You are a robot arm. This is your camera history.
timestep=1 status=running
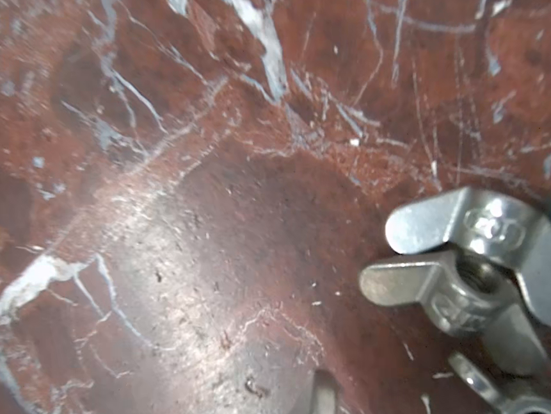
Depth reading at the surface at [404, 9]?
Roughly 0.138m from the viewpoint.
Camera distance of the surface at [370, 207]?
Approximately 0.139m.
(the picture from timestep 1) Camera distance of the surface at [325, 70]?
Approximately 0.143m.
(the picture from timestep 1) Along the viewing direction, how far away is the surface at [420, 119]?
Estimated at 0.136m.
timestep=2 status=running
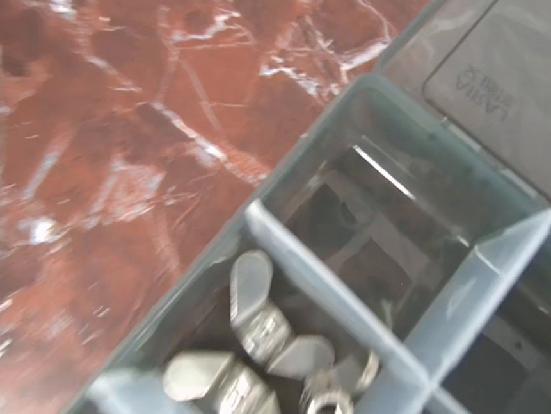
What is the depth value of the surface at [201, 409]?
Around 0.168m.
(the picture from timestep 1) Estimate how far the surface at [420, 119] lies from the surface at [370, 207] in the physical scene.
About 0.030m apart.
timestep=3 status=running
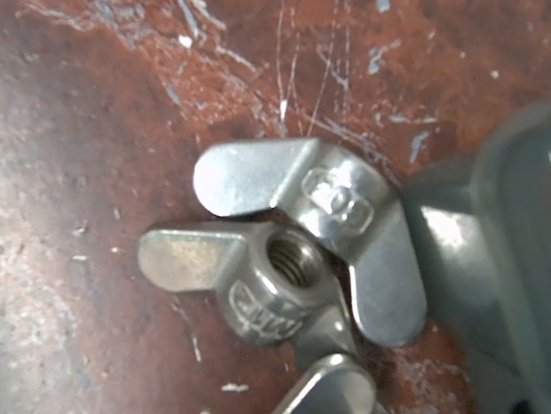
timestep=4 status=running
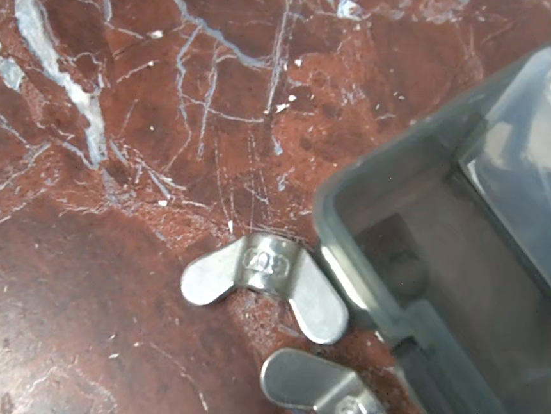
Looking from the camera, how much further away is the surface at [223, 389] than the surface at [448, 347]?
The surface at [223, 389] is 0.044m farther back.
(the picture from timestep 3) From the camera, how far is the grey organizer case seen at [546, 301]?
Estimated at 0.053m.
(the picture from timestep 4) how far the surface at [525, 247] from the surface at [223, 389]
About 0.112m apart.
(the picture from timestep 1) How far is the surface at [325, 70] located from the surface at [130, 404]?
The distance is about 0.129m.
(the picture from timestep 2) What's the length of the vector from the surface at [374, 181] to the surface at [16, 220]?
Somewhere around 0.160m.
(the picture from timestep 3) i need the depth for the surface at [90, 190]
I'd say 0.096m.
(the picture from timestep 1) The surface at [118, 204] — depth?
The surface at [118, 204] sits about 0.158m away.
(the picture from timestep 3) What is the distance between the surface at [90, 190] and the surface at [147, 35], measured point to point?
Roughly 0.034m in a straight line.
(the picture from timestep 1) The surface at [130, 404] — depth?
It's roughly 0.155m from the lens.
